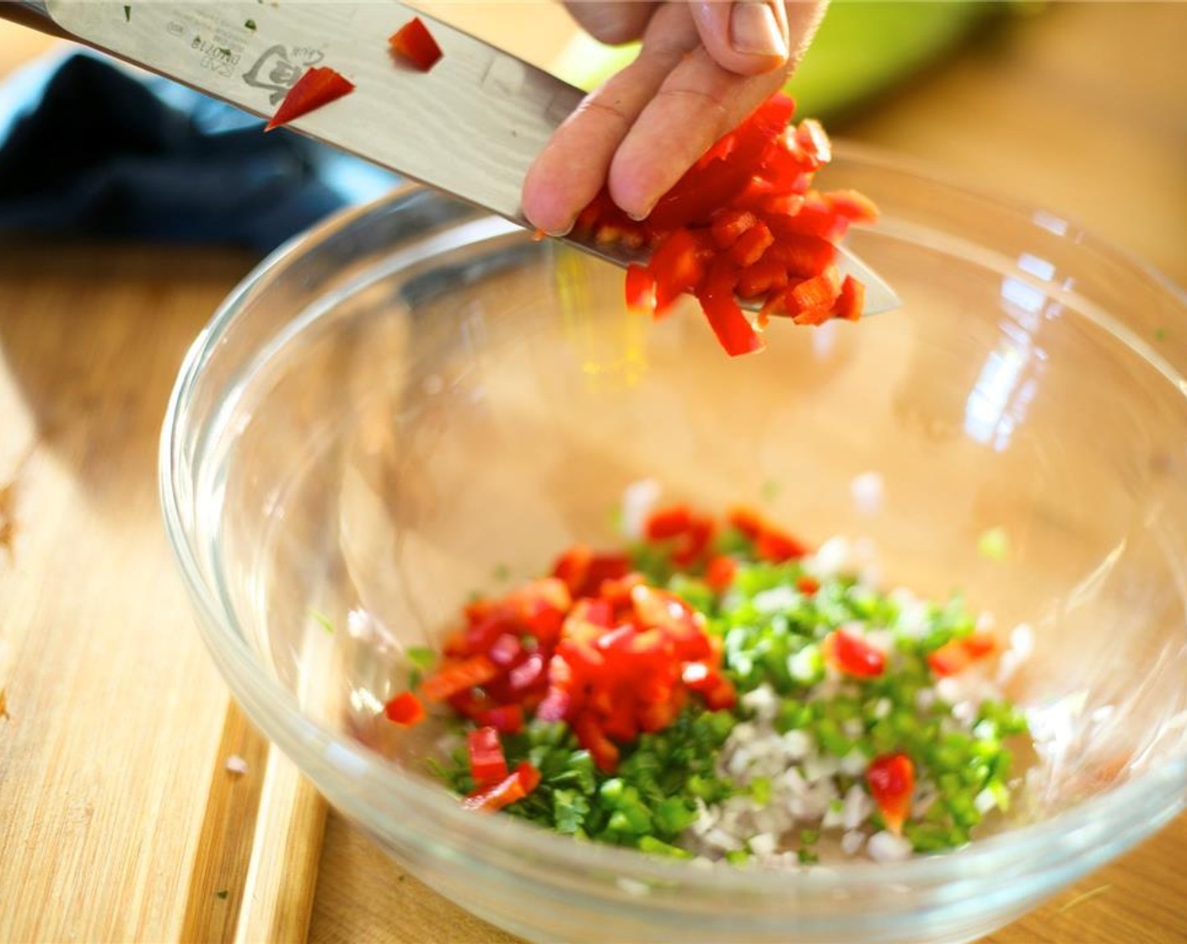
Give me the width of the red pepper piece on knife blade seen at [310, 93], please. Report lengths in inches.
About 0.3 inches, judging by the image.

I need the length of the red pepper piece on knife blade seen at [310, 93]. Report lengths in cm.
2.2 centimetres or so.

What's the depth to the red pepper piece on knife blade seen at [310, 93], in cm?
It's 46.4 centimetres away.

